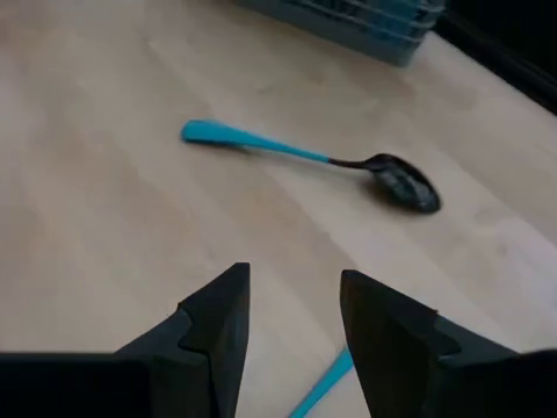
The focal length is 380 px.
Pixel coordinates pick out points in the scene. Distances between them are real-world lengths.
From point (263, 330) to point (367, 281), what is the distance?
0.128 m

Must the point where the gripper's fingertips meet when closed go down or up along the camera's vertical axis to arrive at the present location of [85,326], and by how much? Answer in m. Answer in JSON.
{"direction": "down", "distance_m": 0.041}

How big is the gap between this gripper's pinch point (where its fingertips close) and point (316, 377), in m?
0.112

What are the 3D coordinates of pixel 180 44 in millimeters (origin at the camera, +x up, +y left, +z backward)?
(147, 88, -333)

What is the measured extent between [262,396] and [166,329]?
141 mm

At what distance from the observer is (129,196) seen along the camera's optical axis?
0.235 m

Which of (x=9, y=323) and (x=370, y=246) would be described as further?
(x=370, y=246)

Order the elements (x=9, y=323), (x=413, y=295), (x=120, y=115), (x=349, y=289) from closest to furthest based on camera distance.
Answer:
(x=349, y=289) < (x=9, y=323) < (x=413, y=295) < (x=120, y=115)

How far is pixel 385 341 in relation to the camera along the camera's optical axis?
74 mm

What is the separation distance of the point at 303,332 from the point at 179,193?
0.384 feet

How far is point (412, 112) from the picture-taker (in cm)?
34.2

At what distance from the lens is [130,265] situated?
210 mm

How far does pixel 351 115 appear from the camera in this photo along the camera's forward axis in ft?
1.057

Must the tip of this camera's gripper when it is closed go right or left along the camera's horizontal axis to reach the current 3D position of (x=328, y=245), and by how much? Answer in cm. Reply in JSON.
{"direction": "right", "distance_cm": 2.6}

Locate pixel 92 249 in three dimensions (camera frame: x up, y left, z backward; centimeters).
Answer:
(-2.3, 10.7, -21.1)

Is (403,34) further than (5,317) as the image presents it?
Yes

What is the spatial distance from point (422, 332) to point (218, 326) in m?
0.035

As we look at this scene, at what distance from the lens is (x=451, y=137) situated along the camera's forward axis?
1.089ft

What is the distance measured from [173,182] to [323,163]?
4.37 inches

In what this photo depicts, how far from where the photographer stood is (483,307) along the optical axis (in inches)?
9.50

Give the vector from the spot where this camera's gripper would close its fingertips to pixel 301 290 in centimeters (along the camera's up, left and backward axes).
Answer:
(-2.9, -0.7, -11.3)

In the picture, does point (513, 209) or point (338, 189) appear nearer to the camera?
point (338, 189)

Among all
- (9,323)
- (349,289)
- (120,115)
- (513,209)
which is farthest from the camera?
(513,209)

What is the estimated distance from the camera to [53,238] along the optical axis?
0.210 m

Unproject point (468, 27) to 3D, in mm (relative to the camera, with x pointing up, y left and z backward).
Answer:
(202, -211, -425)

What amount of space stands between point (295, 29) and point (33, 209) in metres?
0.295

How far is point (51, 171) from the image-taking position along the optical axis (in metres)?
0.235
